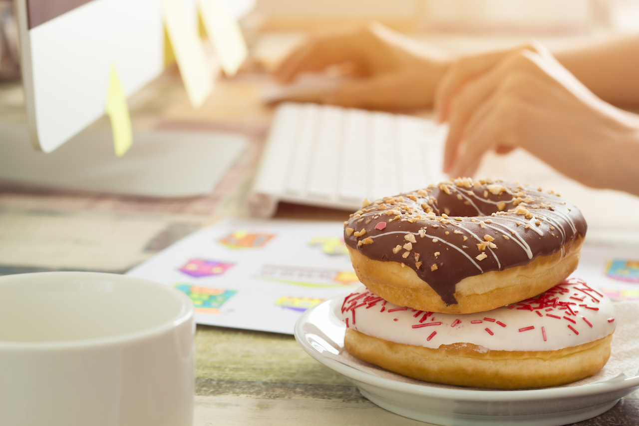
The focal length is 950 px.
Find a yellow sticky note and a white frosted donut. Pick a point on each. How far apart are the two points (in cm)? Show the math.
Yellow sticky note: at (119, 114), depth ≈ 57.1 cm
White frosted donut: at (485, 338), depth ≈ 33.1 cm
Gap across the image ≈ 20.5 cm
Depth gap = 57.1 - 33.1 = 24.0 cm
Distance = √(gap across the image² + depth gap²) = √(20.5² + 24.0²) = 31.6 cm
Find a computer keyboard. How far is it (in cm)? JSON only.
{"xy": [344, 156], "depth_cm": 65.8}
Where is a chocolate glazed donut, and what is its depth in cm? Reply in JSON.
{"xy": [465, 245], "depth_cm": 32.9}
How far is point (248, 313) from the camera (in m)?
0.43
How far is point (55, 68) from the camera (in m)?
0.48
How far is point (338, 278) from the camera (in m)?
0.47
